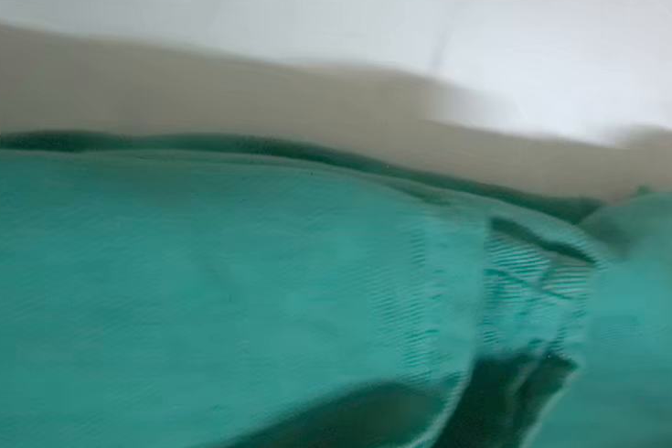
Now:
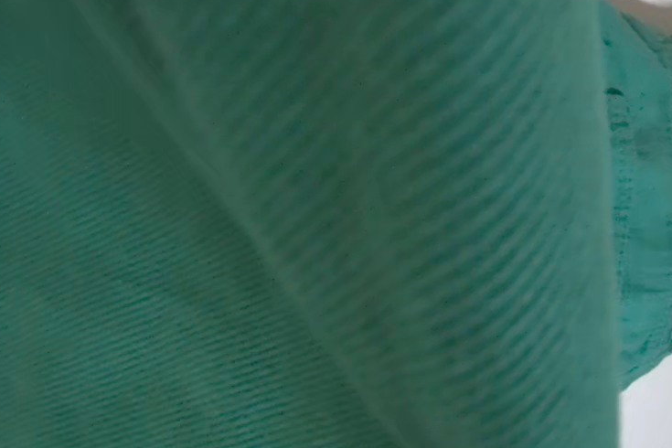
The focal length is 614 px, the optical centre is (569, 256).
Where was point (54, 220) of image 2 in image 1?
out of view
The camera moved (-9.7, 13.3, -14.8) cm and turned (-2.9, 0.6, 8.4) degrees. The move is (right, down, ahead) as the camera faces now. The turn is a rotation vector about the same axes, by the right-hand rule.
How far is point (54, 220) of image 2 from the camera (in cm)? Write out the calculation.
Same point in image 1: out of view, so can't triangulate
Depth ≈ 11.0 cm
